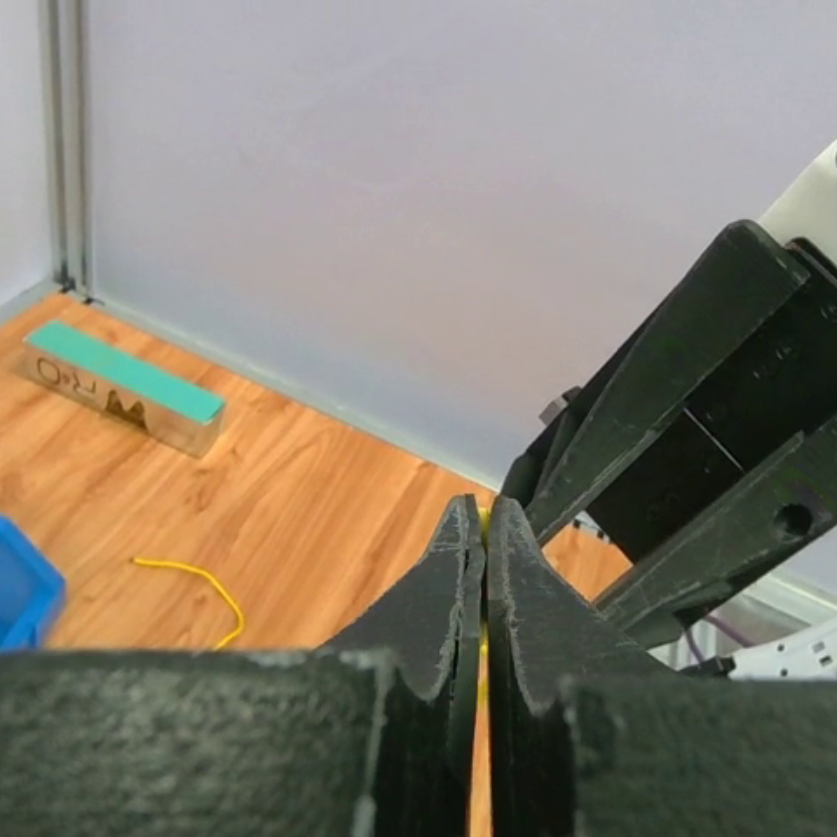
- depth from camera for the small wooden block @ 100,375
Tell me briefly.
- Looks like 69.7 cm.
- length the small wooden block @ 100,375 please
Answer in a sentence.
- That's around 19.5 cm.
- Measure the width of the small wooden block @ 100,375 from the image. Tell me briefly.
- About 5.8 cm, judging by the image.
